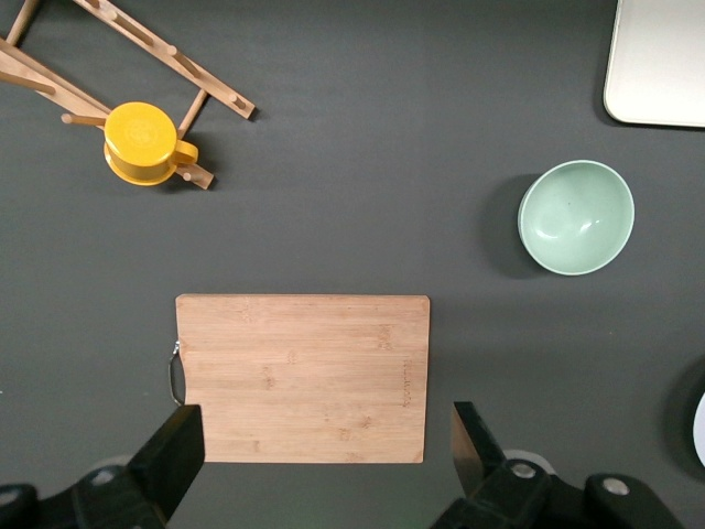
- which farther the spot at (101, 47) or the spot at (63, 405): spot at (63, 405)
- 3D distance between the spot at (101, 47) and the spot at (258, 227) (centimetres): 28.2
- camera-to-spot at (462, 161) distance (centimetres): 53.9
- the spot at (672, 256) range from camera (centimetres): 56.4
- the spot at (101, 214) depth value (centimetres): 54.6
